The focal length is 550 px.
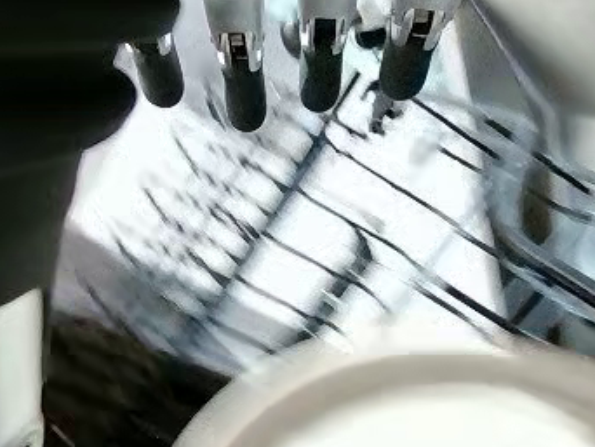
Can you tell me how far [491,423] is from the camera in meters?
0.195

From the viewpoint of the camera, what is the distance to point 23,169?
5.7cm

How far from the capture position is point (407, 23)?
0.149 m

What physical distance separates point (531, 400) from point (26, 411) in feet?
0.572

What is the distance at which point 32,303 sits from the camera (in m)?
0.067

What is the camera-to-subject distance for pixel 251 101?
0.176m

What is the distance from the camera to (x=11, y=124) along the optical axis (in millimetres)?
53

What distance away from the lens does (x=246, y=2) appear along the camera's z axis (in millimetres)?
139

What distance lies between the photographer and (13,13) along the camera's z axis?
49 millimetres

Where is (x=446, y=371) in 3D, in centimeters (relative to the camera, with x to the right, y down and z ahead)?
(5.3, 5.3, 20.1)

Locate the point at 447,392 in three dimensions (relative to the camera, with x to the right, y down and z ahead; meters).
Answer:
(0.053, 0.060, 0.199)

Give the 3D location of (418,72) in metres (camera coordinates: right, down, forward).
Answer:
(0.035, -0.045, 0.170)

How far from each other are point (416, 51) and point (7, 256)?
130 millimetres

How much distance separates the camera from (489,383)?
200 mm
